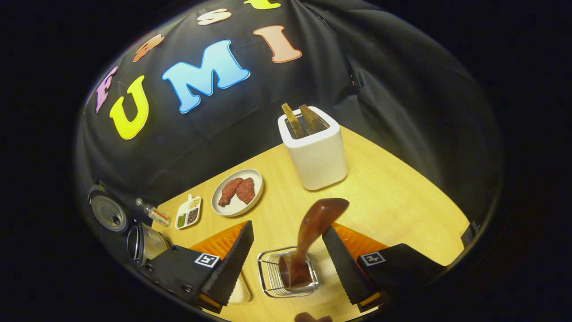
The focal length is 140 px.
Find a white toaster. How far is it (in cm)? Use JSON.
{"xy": [316, 152], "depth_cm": 27.5}
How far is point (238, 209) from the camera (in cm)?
39.7
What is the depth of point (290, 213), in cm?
33.3
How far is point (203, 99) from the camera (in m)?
0.489
